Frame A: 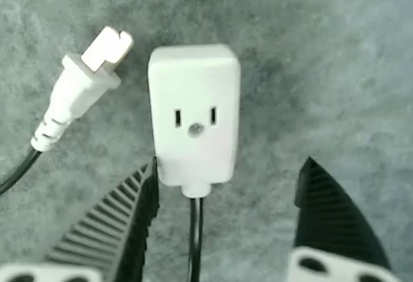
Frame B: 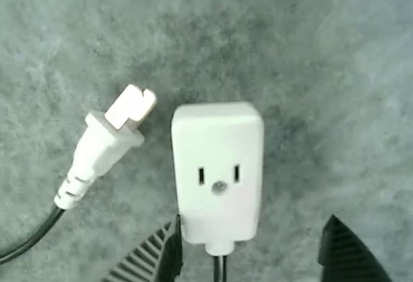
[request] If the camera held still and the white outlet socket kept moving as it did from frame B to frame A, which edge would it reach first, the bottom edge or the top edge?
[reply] the top edge
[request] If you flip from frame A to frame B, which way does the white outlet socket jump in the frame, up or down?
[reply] down
